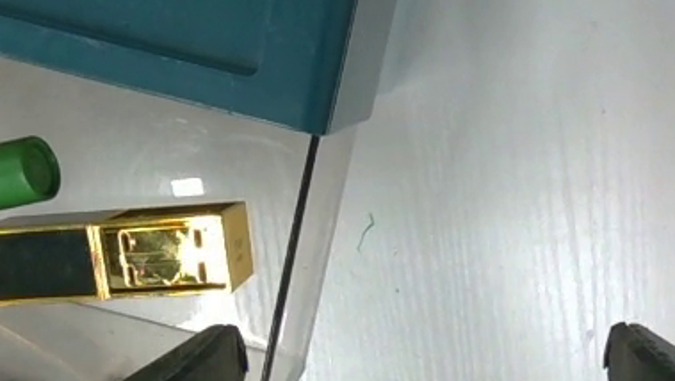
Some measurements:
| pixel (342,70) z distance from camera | 15.4 centimeters |
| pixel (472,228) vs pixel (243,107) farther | pixel (472,228) |
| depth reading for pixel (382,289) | 33.0 centimeters |
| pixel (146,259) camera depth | 22.1 centimeters |
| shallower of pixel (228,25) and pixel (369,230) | pixel (228,25) |
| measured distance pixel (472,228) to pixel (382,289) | 4.7 centimeters |
